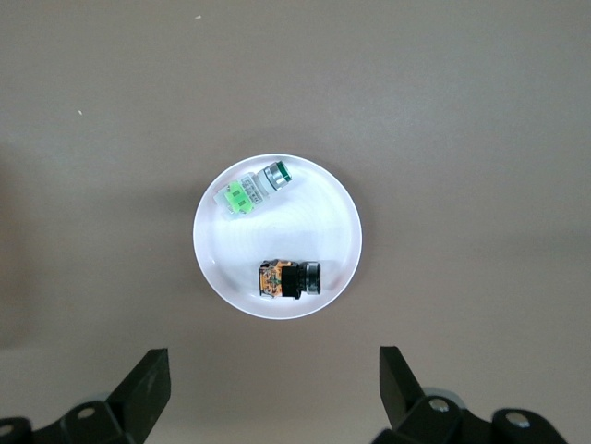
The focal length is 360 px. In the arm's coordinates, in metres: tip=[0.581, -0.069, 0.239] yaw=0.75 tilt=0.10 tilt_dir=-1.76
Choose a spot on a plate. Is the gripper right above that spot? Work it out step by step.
Plate: at (308, 221)
Where the gripper would land: (304, 237)
Offset right in the image ≈ 0.006 m
Offset up in the image ≈ 0.019 m
Image right, in the arm's axes = (cos(yaw), sin(yaw)) = (cos(0.75), sin(0.75)) = (0.732, 0.682)
Image up, in the arm's axes = (-sin(yaw), cos(yaw)) = (-0.682, 0.732)
Move = offset right × image right + offset up × image up = 0.006 × (0.732, 0.682) + 0.019 × (-0.682, 0.732) = (-0.009, 0.018) m
New position = tip + move = (0.581, -0.069) + (-0.009, 0.018) = (0.572, -0.051) m
Length of the move = √((-0.009)² + 0.018²) = 0.02012 m
Lined up (within 0.02 m)? 0.02012 ≥ 0.02, so no
